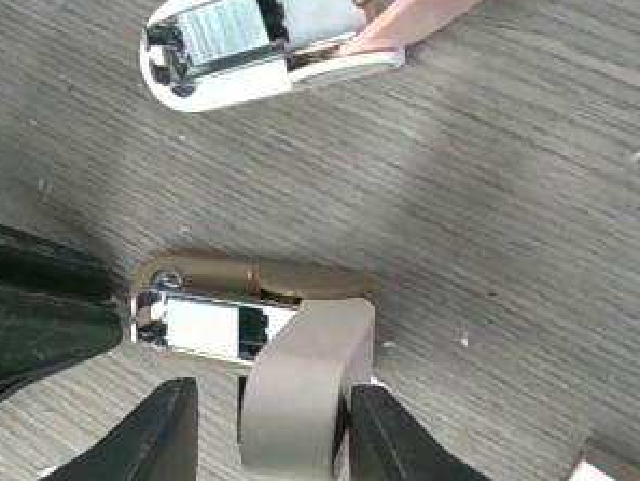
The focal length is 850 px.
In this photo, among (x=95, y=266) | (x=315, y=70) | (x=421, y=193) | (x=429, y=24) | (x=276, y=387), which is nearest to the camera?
(x=276, y=387)

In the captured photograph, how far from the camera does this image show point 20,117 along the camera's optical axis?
0.234m

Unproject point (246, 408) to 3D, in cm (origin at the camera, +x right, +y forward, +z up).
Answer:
(-1.2, 13.4, -2.7)

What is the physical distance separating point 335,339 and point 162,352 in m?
0.087

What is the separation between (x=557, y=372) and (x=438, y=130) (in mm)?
61

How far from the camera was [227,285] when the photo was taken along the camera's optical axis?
8.23 inches

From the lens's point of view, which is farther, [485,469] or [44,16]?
[44,16]

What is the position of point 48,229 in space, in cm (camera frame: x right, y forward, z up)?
(-7.6, 23.6, 0.3)

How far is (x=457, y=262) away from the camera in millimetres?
199

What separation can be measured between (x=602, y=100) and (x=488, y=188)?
0.099 ft

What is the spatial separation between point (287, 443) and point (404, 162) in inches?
3.39

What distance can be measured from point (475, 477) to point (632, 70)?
0.115 m

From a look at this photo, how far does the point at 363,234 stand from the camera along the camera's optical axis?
0.206 m

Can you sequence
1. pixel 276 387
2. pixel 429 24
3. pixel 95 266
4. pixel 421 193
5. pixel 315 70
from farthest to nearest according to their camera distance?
pixel 95 266, pixel 421 193, pixel 315 70, pixel 429 24, pixel 276 387

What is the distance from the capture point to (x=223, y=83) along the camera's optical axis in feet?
0.652

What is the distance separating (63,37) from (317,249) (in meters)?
0.089

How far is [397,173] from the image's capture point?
201 millimetres

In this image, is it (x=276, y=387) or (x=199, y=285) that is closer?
(x=276, y=387)

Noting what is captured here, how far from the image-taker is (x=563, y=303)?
192 mm

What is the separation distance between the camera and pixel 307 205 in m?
0.210

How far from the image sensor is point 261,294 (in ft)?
0.675

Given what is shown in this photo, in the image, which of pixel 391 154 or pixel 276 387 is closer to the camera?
pixel 276 387

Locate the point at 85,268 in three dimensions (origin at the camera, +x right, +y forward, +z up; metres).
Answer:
(-0.061, 0.218, -0.007)
